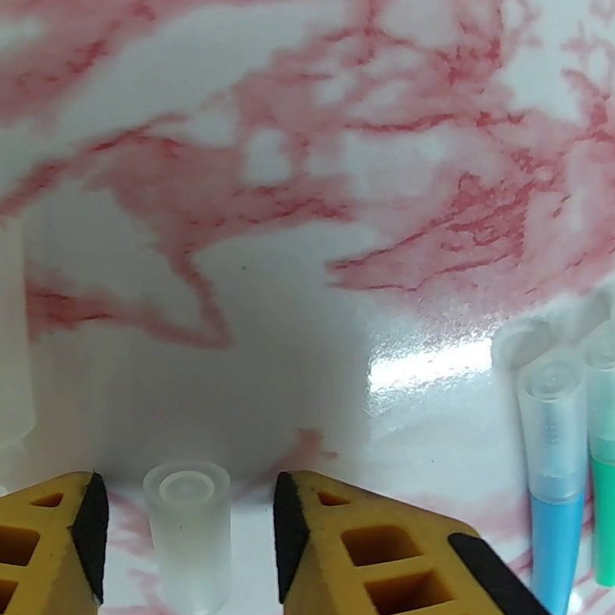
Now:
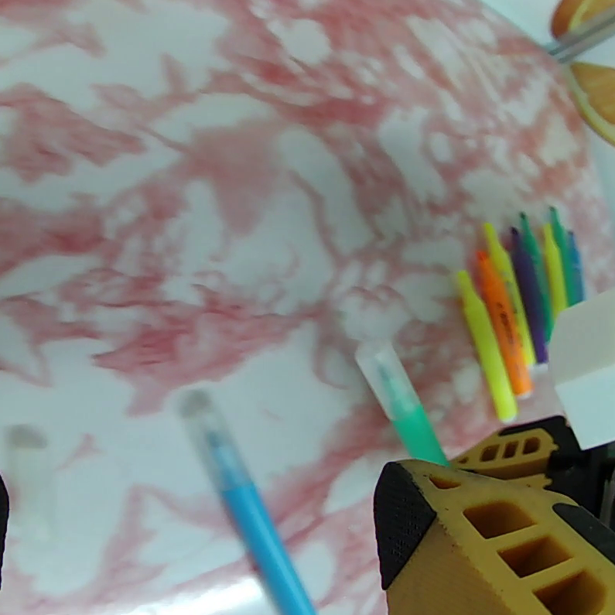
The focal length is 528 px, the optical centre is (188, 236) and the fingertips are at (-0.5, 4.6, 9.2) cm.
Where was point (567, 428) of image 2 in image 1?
out of view
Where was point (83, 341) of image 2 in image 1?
[311, 229]
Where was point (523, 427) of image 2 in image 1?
out of view
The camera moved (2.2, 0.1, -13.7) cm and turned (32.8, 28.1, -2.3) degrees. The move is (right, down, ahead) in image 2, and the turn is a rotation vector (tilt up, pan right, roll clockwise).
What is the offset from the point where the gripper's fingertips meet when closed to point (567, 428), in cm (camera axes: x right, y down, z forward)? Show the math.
Match in image 1: out of view, so can't triangulate
Depth ≈ 17.8 cm
Right of the camera ≈ 17.5 cm
Down from the camera ≈ 8.9 cm
Offset = (right, down, depth) - fingertips = (17.5, 8.9, 17.8) - (-0.5, 4.6, 9.2) = (18.0, 4.3, 8.6) cm
Would closing now pinch that exact spot? no
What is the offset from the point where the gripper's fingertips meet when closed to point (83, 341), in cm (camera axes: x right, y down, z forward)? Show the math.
Match in image 1: (311, 229)
Lens distortion: small
Corrected for the turn = (311, 229) rotated by (-32.8, -28.1, 2.3) degrees = (29, 576)
Disparity in y = 576 - 341 = 235 px
Pixels from centre = 576 - 236 = 340 px
Depth = (focal length · move down - pixels from centre · move ahead) / disparity = (528 · 0.1 - 340 · (-13.7)) / 235 = (52.8 - (-4658)) / 235 = 4710.8 / 235 = 20.0 cm
Right of the camera ≈ -4.1 cm
Down from the camera ≈ 4.1 cm
Offset = (right, down, depth) - fingertips = (-4.1, 4.1, 20.0) - (-0.5, 4.6, 9.2) = (-3.6, -0.5, 10.8) cm
Would closing now pinch that exact spot? no
